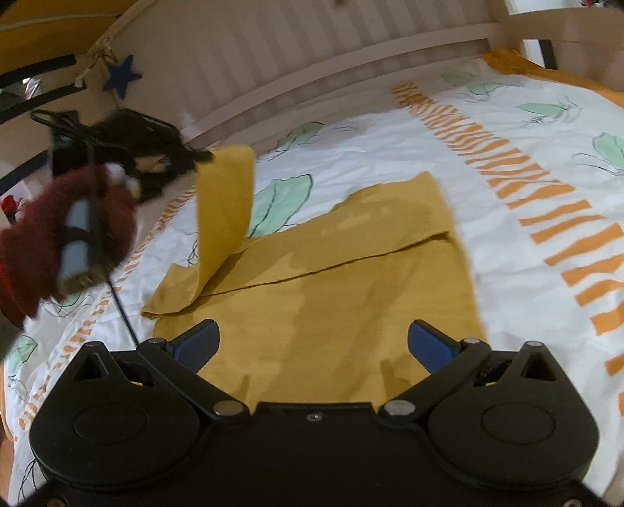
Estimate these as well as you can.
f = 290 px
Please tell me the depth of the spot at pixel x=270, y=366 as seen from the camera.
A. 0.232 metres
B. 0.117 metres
A. 0.232 metres
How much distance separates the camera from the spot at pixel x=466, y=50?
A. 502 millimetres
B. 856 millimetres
B. 856 millimetres
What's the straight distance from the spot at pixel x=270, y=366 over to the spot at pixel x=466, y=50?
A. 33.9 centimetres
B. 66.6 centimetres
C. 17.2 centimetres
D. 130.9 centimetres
D. 130.9 centimetres
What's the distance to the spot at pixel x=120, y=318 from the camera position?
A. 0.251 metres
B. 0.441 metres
B. 0.441 metres
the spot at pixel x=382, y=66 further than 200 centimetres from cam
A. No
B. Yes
A. No
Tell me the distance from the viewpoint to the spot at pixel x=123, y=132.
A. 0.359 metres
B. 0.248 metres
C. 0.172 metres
C. 0.172 metres
